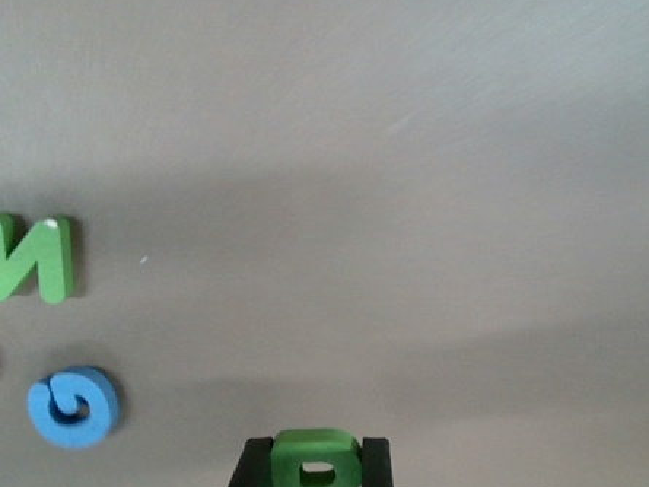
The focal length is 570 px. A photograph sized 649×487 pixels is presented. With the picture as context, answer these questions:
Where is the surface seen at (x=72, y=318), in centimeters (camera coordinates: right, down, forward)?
(-9.6, 2.9, 21.9)

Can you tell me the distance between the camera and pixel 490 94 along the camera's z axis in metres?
0.198

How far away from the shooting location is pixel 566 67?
19.6cm

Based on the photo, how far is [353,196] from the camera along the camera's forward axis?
207mm

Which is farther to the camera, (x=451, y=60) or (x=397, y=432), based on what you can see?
(x=397, y=432)

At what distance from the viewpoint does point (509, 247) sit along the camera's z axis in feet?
0.686

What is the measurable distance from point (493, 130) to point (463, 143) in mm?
12

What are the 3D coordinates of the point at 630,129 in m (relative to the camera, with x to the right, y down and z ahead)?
(0.111, -0.042, 0.200)

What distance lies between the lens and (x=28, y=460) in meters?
0.232

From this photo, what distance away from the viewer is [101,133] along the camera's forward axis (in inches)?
8.05

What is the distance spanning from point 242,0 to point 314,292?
0.105 meters

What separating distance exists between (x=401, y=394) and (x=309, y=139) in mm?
105

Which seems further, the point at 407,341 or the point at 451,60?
the point at 407,341

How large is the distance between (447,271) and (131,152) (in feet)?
0.403

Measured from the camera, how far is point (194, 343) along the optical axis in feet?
0.721

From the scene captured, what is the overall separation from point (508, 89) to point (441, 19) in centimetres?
3.4

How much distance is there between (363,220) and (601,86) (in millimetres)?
97

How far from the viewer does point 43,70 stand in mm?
201

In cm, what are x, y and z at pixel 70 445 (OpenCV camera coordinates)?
(-9.9, 7.9, 22.2)

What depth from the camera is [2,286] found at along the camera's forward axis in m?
0.209

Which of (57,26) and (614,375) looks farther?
(614,375)
